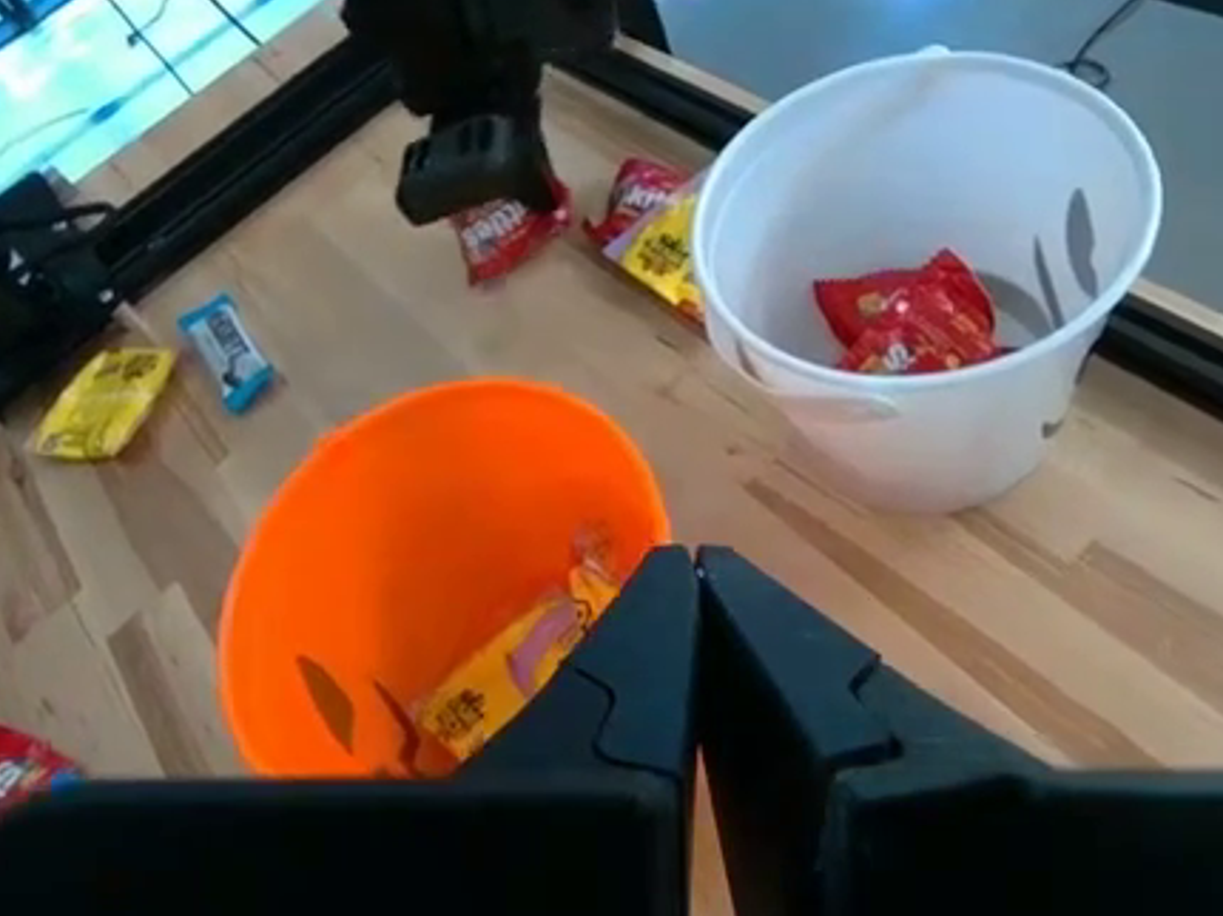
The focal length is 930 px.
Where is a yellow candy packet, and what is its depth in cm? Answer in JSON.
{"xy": [95, 416], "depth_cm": 53.2}
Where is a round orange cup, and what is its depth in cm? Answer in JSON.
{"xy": [422, 522], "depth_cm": 35.0}
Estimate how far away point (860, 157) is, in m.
0.364
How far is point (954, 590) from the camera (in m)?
0.344
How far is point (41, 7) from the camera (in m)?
3.064
